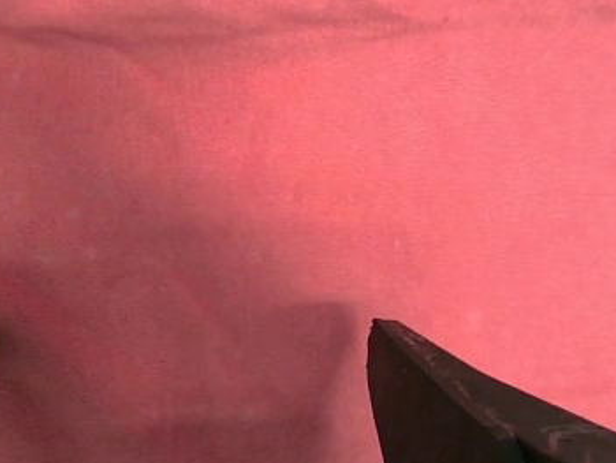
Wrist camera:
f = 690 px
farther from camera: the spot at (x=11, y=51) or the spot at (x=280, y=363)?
The spot at (x=280, y=363) is further away.
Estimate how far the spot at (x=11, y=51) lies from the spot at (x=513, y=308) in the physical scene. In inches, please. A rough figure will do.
It comes to 5 inches.
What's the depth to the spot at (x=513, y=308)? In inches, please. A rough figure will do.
7 inches, roughly.
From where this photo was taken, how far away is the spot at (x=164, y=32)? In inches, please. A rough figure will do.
The camera is 5 inches from the spot at (x=164, y=32).
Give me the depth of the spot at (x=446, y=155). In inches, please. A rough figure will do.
I'd say 7 inches.
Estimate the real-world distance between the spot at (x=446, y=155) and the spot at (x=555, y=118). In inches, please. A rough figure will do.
Best guess: 1 inch.
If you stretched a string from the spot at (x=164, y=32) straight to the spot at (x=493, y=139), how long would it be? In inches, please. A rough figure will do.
~3 inches
